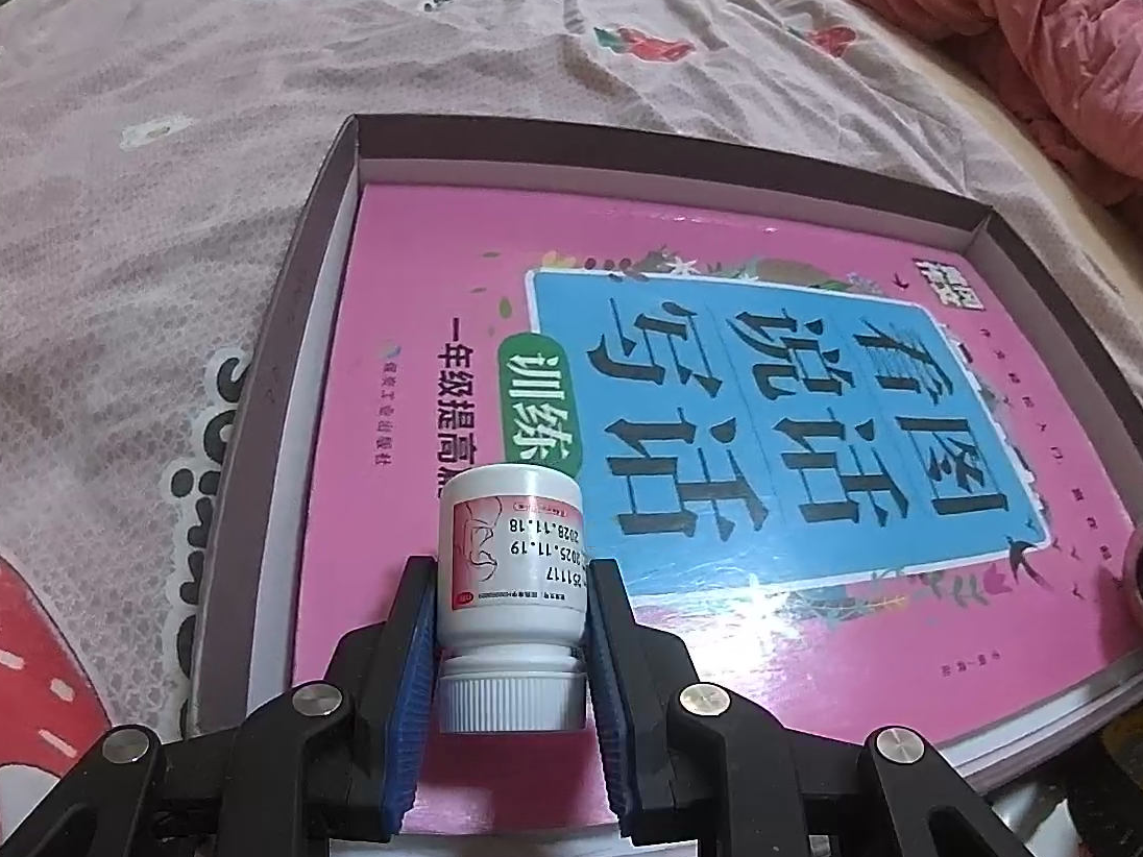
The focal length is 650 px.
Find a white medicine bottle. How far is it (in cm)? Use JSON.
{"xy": [511, 567], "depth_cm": 10.3}
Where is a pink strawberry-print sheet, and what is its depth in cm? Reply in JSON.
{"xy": [40, 239], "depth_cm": 18.1}
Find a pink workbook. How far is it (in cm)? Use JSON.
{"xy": [738, 426], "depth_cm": 17.3}
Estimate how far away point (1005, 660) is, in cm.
13.1
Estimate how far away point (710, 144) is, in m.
0.229
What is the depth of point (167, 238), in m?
0.192
